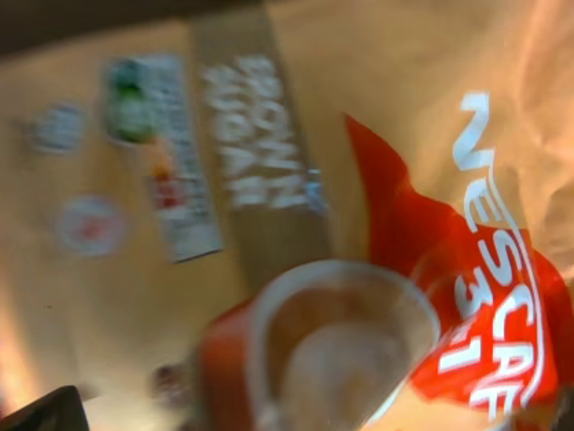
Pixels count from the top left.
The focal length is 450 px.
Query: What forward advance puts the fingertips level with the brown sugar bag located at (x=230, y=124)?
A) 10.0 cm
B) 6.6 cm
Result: A) 10.0 cm
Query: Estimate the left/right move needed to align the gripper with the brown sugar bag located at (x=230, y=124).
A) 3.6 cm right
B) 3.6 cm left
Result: B) 3.6 cm left
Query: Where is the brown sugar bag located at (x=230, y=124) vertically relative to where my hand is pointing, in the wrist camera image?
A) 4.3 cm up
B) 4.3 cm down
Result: A) 4.3 cm up
